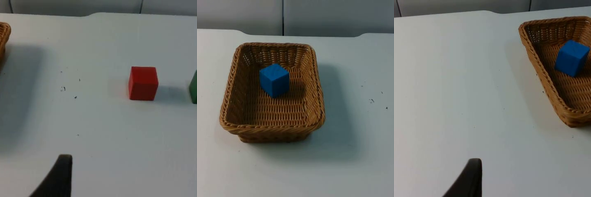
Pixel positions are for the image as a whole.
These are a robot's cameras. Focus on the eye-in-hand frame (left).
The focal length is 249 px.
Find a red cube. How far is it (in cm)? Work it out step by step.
Location: (143, 84)
Opposite edges: (142, 100), (144, 67)
Size in the image = √((144 − 142)² + (100 − 67)²) = 33 px
Physical size ≈ 6.8 cm
Depth = focal length × physical size ÷ size in the image = 249 × 6.8 ÷ 33 = 51.3 cm
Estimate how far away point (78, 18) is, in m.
0.75
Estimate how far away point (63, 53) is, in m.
0.64
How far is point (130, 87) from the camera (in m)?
0.52
